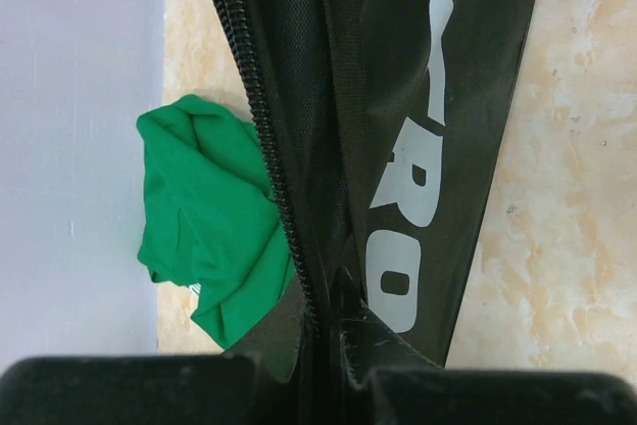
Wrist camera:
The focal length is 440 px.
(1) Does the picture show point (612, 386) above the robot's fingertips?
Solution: No.
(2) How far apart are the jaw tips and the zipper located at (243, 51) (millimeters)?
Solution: 84 mm, roughly.
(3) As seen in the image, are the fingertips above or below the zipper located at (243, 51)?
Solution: In the image, the fingertips are below the zipper located at (243, 51).
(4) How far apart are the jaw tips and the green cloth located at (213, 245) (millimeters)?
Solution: 263 mm, roughly.
